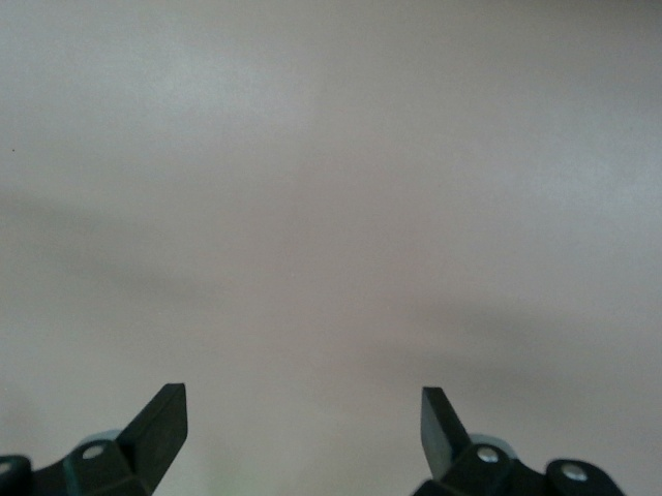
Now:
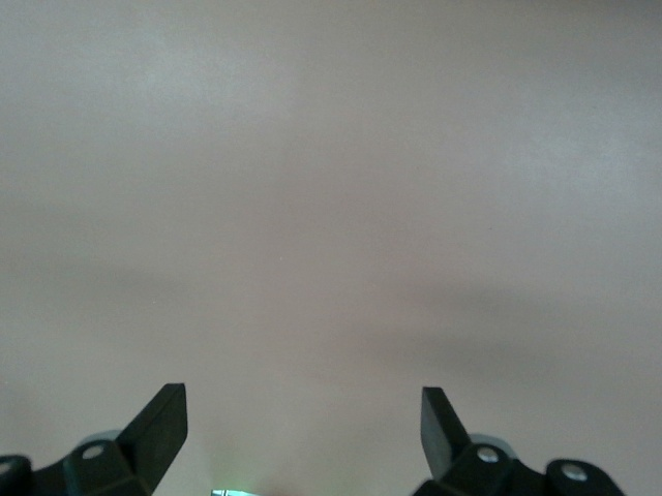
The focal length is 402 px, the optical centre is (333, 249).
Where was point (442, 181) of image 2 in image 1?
[465, 200]
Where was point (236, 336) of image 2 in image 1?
[242, 353]
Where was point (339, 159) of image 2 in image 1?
[358, 174]
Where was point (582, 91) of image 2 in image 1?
[620, 110]
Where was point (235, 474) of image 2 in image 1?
out of view
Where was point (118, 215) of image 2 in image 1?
[128, 222]
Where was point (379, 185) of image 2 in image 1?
[398, 202]
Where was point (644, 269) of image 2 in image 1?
out of view
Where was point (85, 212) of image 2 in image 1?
[96, 218]
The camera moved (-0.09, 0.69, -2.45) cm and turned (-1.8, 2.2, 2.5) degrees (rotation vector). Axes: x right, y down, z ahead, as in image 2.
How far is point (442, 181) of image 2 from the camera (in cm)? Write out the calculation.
In image 1: (465, 200)
Lens distortion: small
With the camera's turn undone = (465, 200) rotated by (1.8, -2.2, -2.5) degrees = (446, 182)
Shift in x = 446 - 442 = 4 px, too small to triangulate
Estimated depth: about 53.3 cm
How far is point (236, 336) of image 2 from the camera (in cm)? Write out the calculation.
In image 1: (242, 353)
Lens distortion: small
With the camera's turn undone = (242, 353) rotated by (1.8, -2.2, -2.5) degrees = (231, 345)
Shift in y = 345 - 336 = 9 px, too small to triangulate
Estimated depth: about 58.3 cm
